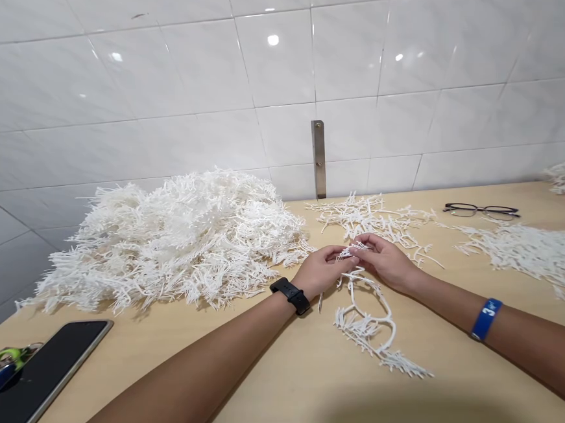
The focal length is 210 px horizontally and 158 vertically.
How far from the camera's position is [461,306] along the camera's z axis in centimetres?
25.5

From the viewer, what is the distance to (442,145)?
55.3cm

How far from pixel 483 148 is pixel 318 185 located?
1.621ft

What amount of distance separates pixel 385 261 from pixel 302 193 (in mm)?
428

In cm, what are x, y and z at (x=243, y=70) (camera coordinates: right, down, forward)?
(-8.6, -41.6, 44.9)

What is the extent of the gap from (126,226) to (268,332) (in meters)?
0.357

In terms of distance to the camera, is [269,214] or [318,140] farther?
[318,140]

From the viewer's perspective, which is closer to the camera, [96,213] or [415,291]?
[415,291]

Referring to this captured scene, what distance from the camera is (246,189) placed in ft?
1.714

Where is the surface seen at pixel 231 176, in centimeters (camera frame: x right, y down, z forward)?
(-12.8, -11.8, 52.6)

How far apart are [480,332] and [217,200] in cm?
43.9

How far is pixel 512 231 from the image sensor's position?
1.351 feet

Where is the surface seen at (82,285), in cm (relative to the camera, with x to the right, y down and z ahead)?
(-30.3, 14.8, 33.4)

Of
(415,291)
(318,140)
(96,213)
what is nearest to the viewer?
(415,291)

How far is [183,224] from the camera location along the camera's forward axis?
33.4 centimetres

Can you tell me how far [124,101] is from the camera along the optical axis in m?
0.493

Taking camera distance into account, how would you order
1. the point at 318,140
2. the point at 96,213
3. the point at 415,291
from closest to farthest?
the point at 415,291 → the point at 96,213 → the point at 318,140

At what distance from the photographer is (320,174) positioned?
24.49 inches

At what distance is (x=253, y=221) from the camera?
1.389ft

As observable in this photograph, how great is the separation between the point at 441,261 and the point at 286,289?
305mm

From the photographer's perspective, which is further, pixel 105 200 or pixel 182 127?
pixel 182 127

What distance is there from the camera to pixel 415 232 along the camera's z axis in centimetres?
45.3

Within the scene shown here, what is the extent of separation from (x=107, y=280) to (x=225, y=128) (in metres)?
0.490
